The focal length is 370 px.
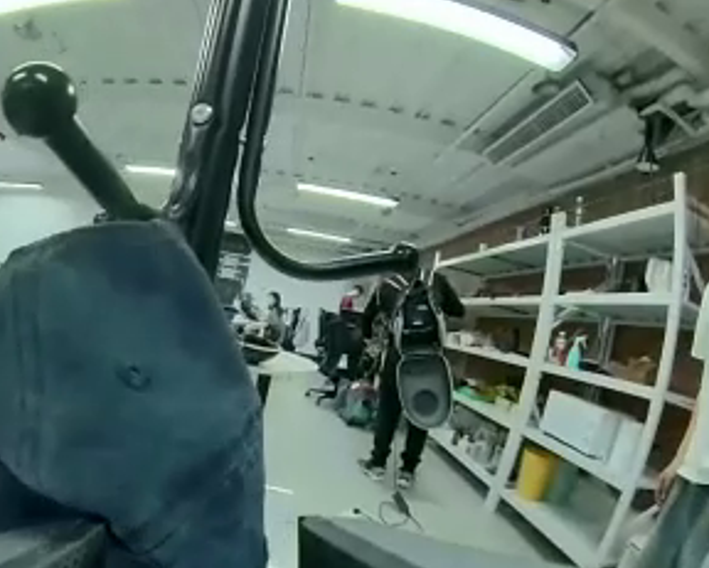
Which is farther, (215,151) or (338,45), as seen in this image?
(338,45)

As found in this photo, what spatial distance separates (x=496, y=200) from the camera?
5286 millimetres

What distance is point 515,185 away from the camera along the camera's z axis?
4690mm

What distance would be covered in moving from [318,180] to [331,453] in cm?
389.3

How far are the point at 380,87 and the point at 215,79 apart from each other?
3.42m

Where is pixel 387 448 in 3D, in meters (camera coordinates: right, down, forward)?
(0.299, 1.201, 2.701)

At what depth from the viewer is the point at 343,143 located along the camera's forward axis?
4333mm

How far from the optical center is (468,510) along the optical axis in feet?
7.83

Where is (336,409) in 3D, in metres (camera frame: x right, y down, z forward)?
(-0.163, 1.450, 4.265)

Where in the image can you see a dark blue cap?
[107,456]

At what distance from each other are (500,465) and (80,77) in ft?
16.27

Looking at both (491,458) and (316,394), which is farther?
(316,394)

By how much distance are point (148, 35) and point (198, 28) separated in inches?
17.09

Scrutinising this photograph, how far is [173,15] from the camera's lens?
7.438 ft

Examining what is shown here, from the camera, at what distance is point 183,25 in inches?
93.77

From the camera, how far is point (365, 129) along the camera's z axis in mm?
3641

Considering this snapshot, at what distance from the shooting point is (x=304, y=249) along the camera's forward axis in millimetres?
5873

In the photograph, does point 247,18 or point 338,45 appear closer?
point 247,18
